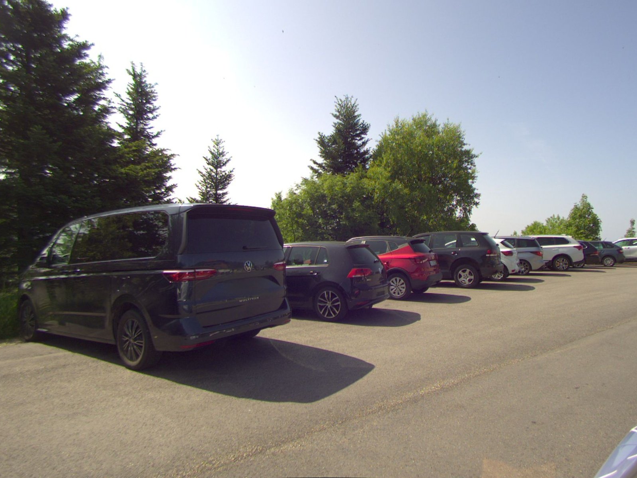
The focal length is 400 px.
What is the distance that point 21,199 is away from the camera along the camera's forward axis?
28.3ft

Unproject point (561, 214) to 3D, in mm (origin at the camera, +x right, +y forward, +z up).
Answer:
(20141, 32360, 1989)

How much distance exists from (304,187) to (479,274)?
37.9ft

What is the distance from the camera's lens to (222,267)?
4505 mm

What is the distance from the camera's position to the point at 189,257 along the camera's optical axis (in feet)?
14.0

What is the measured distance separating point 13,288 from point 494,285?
11938 mm

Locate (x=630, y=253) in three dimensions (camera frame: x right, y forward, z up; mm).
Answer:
(18855, 23531, -866)

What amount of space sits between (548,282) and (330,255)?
9.34 meters

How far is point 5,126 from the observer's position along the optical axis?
9.18 metres

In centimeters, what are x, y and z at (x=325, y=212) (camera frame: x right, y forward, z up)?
(34, 1852, 120)

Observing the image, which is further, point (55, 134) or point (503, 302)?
point (55, 134)

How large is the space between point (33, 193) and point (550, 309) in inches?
438

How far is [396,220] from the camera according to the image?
61.9ft

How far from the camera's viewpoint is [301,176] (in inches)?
907

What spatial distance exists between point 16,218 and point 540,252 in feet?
56.0

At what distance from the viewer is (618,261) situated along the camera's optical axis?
21520 millimetres

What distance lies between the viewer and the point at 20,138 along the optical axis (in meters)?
9.37

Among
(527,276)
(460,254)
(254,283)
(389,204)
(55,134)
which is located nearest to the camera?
(254,283)

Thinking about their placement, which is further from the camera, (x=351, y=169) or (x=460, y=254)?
(x=351, y=169)

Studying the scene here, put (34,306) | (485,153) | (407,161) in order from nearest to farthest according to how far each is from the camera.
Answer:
(34,306) < (407,161) < (485,153)

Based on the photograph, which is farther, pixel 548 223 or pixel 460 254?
pixel 548 223

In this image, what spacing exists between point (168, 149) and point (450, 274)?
37.0ft

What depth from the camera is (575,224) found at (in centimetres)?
3148
